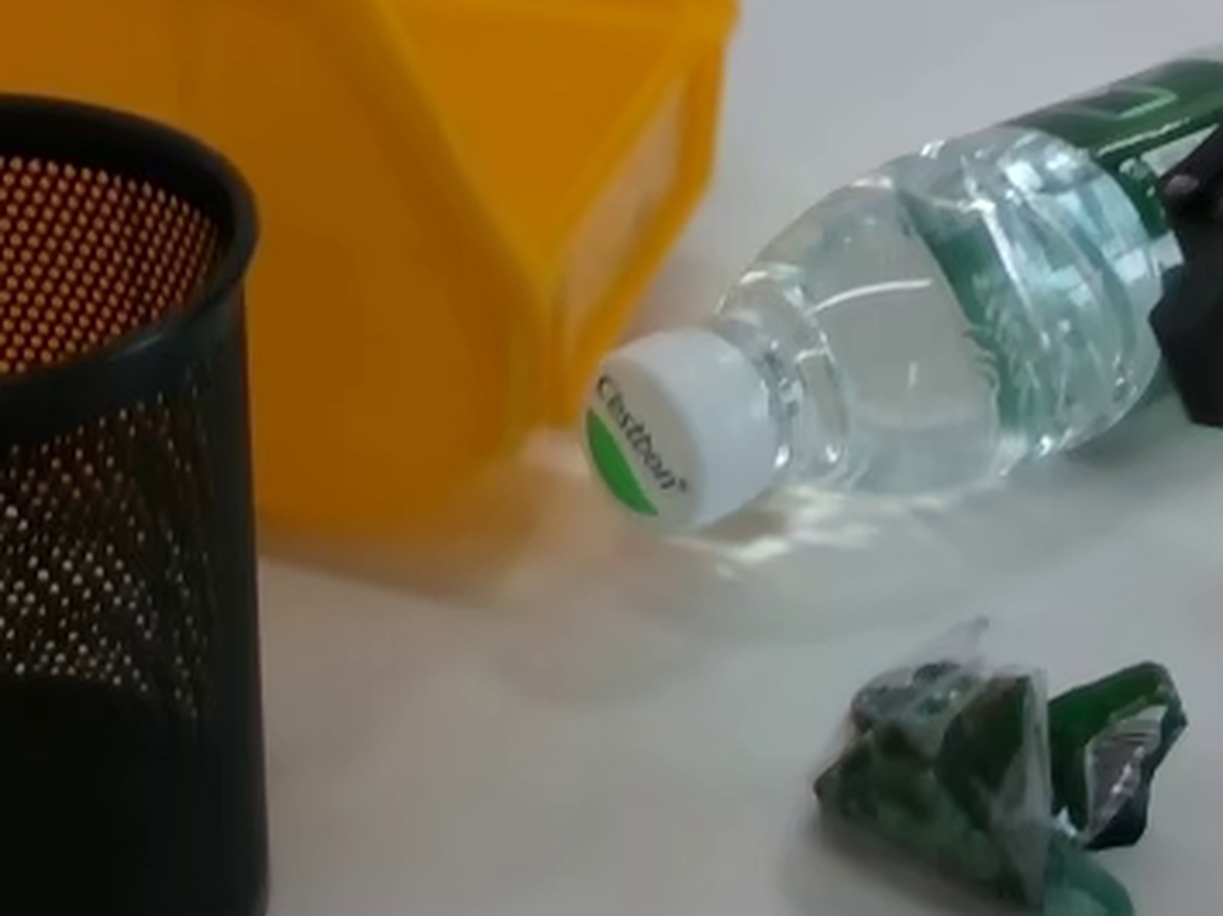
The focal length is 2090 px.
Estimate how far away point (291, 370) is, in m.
0.346
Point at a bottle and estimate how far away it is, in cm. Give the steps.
Location: (942, 332)
Endpoints: (899, 158), (1024, 460)
Size in pixels = √((1024 - 899)² + (460 - 158)²) = 327 px
Physical size ≈ 5.9 cm
Distance from the camera = focal length × physical size / size in pixels = 2090 × 5.9 / 327 = 37.7 cm
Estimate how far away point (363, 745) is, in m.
0.327
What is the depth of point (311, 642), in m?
0.349
